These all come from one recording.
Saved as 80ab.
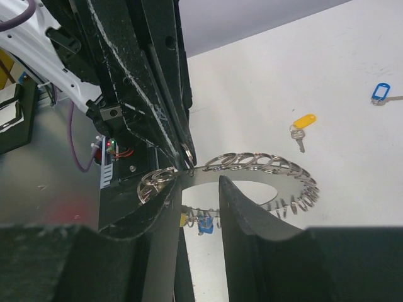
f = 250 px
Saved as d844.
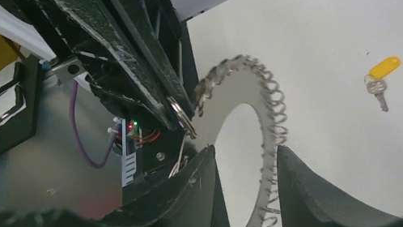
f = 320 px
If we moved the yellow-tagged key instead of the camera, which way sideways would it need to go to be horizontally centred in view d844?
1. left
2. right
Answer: 1. left
